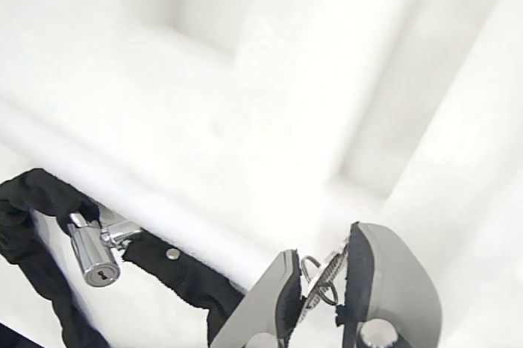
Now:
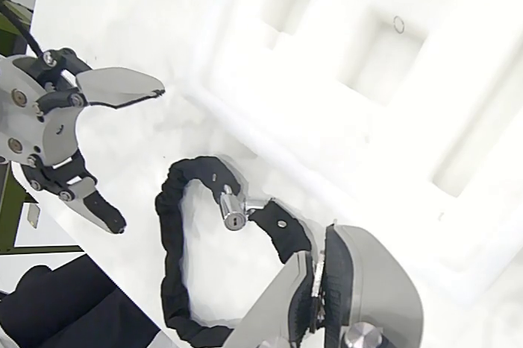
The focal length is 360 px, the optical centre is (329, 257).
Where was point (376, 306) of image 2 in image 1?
moved
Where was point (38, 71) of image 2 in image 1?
out of view
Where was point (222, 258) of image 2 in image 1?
[121, 293]
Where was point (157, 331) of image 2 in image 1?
hidden
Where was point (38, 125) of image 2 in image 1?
out of view
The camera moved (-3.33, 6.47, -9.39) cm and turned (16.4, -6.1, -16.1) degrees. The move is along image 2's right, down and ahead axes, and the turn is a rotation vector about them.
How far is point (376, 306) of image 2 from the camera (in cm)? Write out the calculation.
Same point in image 1: it moved, so can't triangulate
Depth by eye ≈ 9.8 cm
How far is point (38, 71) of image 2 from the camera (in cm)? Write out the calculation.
Same point in image 1: out of view, so can't triangulate
Depth by eye ≈ 24.5 cm
